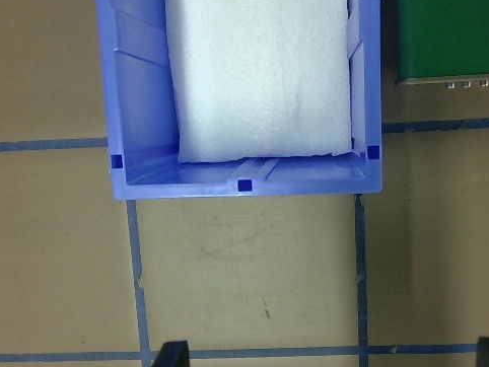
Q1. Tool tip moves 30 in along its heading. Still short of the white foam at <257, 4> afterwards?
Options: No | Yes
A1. No

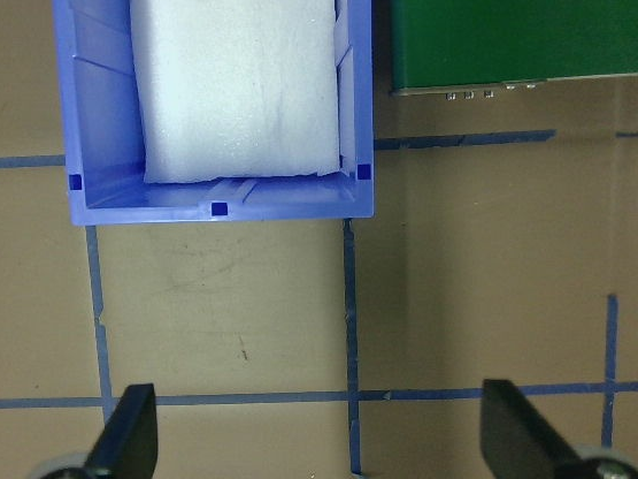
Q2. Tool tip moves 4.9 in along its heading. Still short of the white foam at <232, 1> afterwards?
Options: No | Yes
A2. Yes

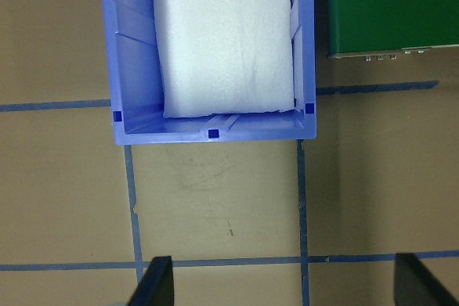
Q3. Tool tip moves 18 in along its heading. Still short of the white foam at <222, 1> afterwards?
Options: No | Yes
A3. No

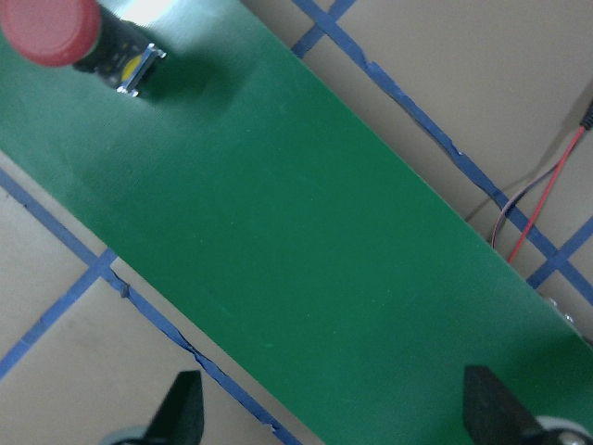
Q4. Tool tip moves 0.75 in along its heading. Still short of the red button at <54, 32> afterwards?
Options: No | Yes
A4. Yes

